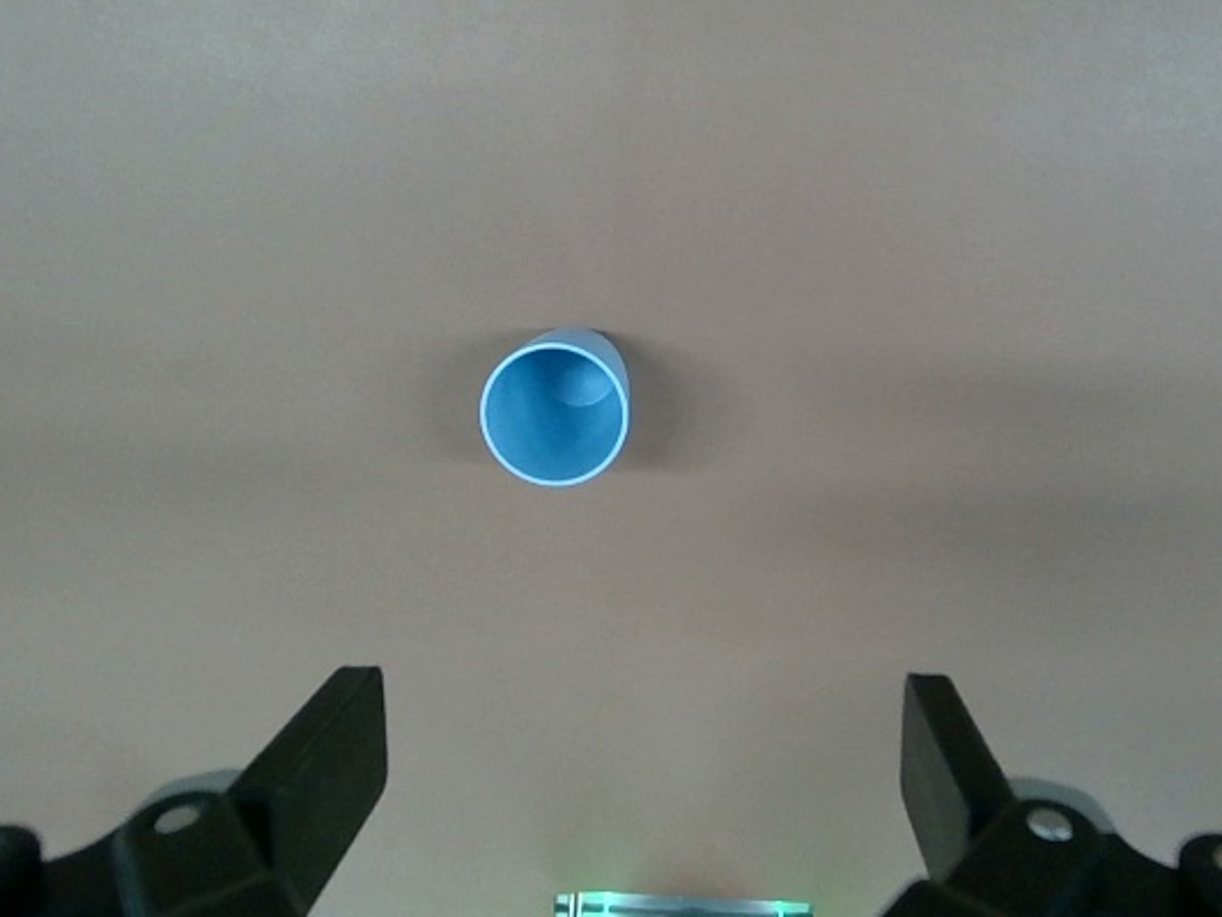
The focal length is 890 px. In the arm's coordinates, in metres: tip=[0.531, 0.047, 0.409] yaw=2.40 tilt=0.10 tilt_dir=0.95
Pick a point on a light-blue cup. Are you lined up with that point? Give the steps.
Light-blue cup: at (554, 401)
Going straight down, the gripper lands at: (679, 327)
Error right in the picture ≈ -0.080 m
Error up in the picture ≈ -0.044 m
Picture right, in the arm's axes = (cos(yaw), sin(yaw)) = (cos(2.40), sin(2.40)) = (-0.737, 0.675)
Picture up, in the arm's axes = (-sin(yaw), cos(yaw)) = (-0.675, -0.737)
Move = error right * picture right + error up * picture up = -0.080 * (-0.737, 0.675) + (-0.044) * (-0.675, -0.737) = (0.089, -0.022) m
New position = tip + move = (0.531, 0.047) + (0.089, -0.022) = (0.620, 0.025) m
Distance to move = sqrt(0.089^2 + (-0.022)^2) = 0.092 m
Lined up (within 0.02 m)? 0.092 >= 0.02, so no
